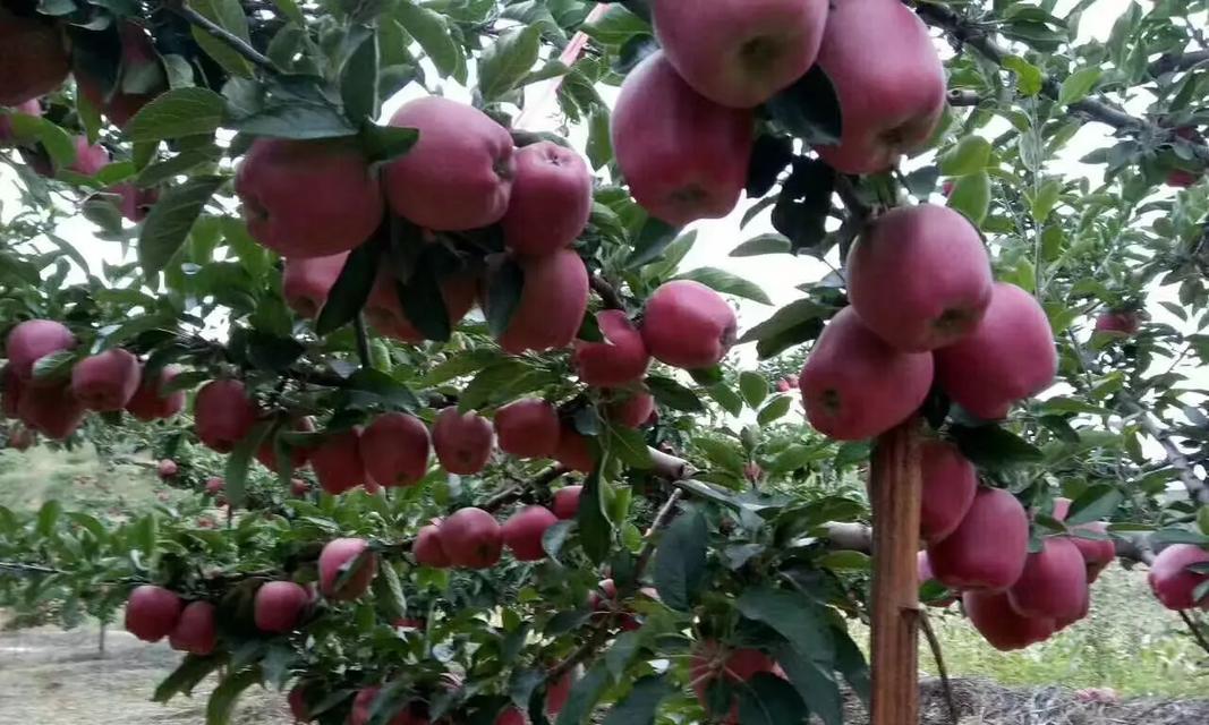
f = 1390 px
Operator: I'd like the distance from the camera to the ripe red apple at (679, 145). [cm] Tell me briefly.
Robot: Close to 68.5 centimeters.
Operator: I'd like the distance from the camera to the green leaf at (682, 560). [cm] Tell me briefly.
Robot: Close to 97.1 centimeters.
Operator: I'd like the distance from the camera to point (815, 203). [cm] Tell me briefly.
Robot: Close to 74.3 centimeters.
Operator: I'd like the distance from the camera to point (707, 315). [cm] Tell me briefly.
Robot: Close to 107.5 centimeters.
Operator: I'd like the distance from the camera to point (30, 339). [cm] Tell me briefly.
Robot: Close to 128.7 centimeters.
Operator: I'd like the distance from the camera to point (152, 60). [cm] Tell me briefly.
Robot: Close to 87.0 centimeters.
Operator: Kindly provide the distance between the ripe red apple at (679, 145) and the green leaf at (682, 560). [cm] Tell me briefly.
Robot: Straight line: 37.7 centimeters.
